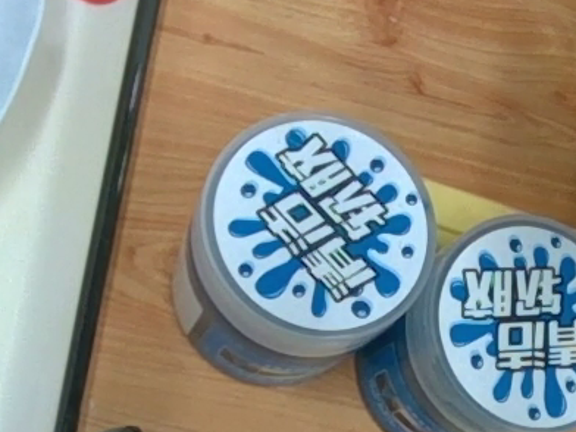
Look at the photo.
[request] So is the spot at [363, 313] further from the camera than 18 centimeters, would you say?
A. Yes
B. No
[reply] A. Yes
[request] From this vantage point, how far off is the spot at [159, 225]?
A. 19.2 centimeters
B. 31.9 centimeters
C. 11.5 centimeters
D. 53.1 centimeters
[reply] B. 31.9 centimeters
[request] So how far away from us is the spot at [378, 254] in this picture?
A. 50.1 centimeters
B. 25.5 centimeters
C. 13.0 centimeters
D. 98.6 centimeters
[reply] B. 25.5 centimeters
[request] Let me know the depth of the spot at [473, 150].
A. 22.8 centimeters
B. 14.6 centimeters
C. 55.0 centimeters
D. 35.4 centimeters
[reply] D. 35.4 centimeters
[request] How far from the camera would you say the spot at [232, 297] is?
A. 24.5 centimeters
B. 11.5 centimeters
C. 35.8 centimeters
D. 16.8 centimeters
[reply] A. 24.5 centimeters
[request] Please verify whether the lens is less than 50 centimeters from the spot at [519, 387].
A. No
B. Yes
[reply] B. Yes
